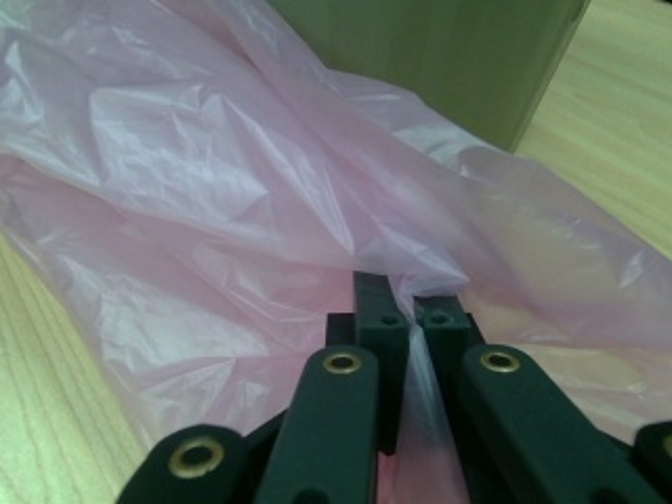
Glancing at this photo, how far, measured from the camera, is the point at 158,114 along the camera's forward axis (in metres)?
0.15

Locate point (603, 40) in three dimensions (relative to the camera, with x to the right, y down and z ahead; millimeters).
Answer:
(181, -143, 299)

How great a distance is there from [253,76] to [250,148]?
34 millimetres

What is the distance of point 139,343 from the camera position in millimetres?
130

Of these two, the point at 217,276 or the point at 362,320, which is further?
the point at 217,276

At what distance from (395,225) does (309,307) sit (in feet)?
0.12

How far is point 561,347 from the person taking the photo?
14.4cm

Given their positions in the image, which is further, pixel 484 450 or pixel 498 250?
pixel 498 250

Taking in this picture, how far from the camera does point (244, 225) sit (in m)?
0.12

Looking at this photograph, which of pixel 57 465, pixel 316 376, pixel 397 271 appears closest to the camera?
pixel 316 376

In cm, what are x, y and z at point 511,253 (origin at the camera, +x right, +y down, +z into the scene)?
(5.1, 0.0, 13.0)

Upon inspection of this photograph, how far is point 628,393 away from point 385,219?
8.9 cm

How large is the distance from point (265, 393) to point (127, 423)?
1.45 inches

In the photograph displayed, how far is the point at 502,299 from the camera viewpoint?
144 millimetres

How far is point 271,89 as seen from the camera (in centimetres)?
14.7

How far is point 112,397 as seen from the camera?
0.12m

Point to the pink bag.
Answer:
(225, 179)

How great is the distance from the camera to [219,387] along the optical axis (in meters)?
0.12

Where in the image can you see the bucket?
(435,53)
